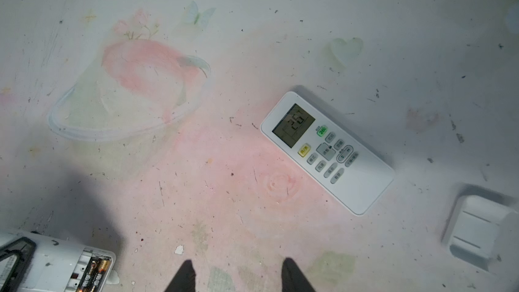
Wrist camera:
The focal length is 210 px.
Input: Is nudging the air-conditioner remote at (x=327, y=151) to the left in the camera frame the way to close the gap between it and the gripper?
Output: Yes
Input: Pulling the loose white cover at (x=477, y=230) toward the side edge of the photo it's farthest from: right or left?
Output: Left
